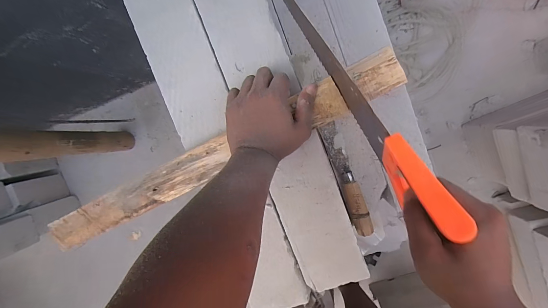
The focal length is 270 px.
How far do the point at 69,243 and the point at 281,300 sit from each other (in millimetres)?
342

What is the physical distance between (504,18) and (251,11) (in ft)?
3.120

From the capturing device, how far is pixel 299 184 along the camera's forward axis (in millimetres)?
418

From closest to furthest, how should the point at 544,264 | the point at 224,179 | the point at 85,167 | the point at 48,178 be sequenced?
the point at 224,179, the point at 544,264, the point at 48,178, the point at 85,167

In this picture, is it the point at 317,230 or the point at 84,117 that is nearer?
the point at 317,230

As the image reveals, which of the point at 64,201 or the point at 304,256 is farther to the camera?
the point at 64,201

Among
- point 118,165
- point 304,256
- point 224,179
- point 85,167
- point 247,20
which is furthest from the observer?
point 118,165

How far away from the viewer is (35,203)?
0.937 meters

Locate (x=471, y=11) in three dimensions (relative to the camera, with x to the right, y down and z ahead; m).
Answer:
(0.635, -0.458, 0.884)

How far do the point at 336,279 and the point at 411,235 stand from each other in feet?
0.764

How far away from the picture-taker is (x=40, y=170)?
926 millimetres

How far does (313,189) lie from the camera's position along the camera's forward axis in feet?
1.366

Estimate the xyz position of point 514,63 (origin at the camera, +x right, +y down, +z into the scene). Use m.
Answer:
(0.794, -0.300, 0.907)

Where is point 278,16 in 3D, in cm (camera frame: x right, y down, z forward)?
(1.0, -28.2, 56.4)

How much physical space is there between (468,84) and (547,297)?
2.242 feet

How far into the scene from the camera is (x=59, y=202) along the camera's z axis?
1005mm

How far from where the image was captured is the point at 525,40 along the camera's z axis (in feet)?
2.930

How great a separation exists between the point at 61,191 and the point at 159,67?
0.937 metres

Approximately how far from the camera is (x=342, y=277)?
16.81 inches

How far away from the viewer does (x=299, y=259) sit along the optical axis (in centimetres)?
43.5

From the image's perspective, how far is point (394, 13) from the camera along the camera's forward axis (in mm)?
901

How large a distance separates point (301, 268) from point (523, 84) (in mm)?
1006

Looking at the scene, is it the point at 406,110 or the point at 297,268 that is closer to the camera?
the point at 297,268
